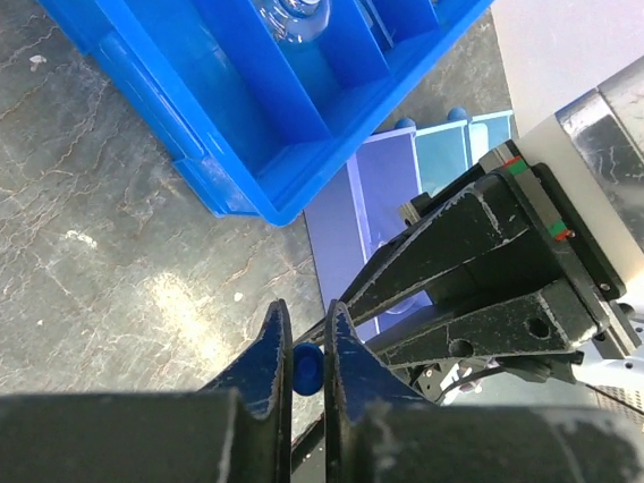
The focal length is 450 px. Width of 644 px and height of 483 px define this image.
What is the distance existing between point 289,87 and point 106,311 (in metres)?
0.20

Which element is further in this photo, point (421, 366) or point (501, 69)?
point (501, 69)

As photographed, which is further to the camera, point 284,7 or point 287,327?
point 284,7

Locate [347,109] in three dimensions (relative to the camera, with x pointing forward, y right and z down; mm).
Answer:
(352, 20, -104)

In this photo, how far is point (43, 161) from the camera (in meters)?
0.26

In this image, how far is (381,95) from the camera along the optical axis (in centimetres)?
33.0

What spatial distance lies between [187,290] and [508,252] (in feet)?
0.79

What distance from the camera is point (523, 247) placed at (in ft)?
0.48

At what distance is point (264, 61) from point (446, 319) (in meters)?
0.22

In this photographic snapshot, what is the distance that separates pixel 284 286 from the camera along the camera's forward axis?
0.38 metres

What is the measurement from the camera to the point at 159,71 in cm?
22.1

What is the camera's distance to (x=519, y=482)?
0.03m

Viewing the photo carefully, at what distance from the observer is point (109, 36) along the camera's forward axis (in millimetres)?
219

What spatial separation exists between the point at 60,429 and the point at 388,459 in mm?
24

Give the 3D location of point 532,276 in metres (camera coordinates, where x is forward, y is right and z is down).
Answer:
(0.148, 0.070, 0.012)

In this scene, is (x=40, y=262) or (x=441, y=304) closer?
(x=441, y=304)

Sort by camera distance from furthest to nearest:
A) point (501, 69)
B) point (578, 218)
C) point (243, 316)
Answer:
point (501, 69) → point (243, 316) → point (578, 218)

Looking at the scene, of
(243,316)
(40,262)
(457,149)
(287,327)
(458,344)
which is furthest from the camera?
(457,149)

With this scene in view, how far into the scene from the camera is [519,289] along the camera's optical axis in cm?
15.0

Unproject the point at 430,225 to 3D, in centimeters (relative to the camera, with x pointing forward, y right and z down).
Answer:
(15.8, 3.8, -0.6)

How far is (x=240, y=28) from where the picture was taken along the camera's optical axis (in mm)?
295

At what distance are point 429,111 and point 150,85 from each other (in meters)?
0.33

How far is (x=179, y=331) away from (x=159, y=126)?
0.14 m
